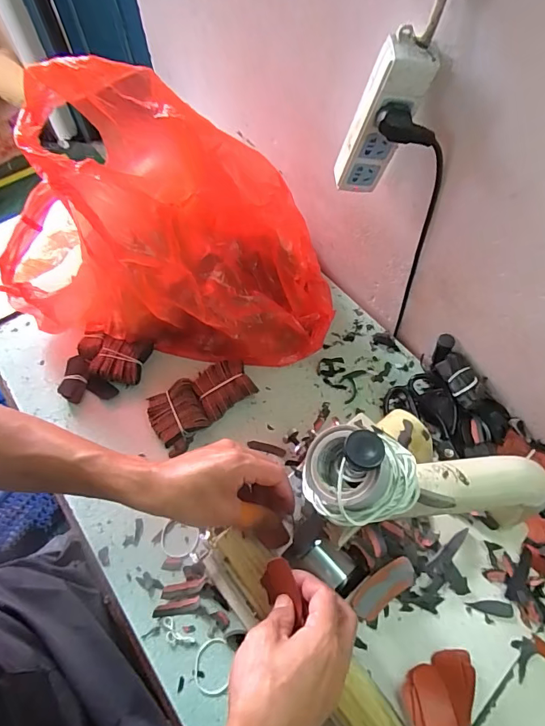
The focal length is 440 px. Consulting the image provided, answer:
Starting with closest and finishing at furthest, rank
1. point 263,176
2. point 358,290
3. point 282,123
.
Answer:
1. point 263,176
2. point 282,123
3. point 358,290

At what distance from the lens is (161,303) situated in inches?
24.52

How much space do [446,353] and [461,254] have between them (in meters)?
0.143

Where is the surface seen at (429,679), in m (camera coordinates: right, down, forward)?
(0.131, 0.264, 0.360)

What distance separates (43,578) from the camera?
52.2 centimetres

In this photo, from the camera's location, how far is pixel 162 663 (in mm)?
489

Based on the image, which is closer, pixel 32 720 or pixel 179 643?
pixel 32 720

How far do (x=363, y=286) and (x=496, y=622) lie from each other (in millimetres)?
508

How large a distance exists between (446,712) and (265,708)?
0.552 ft

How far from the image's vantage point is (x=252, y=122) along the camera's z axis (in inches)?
28.51

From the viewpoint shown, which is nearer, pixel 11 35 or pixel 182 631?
pixel 182 631

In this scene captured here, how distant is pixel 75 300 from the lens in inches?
23.33

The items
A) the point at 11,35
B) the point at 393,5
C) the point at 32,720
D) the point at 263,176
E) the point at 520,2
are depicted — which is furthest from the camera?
the point at 11,35

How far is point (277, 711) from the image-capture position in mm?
278

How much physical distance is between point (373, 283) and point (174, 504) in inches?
19.34

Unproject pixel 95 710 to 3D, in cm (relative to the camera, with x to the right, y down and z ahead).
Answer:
(-17.9, 35.3, 45.3)

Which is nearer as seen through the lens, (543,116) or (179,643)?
(543,116)

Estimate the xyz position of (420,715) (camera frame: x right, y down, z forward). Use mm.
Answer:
(117, 277, 341)

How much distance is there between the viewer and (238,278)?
669 millimetres

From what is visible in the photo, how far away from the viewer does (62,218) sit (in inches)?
26.69

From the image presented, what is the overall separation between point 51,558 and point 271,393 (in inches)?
14.01

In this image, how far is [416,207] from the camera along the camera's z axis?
55.8 cm

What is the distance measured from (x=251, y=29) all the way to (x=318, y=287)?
1.210 feet
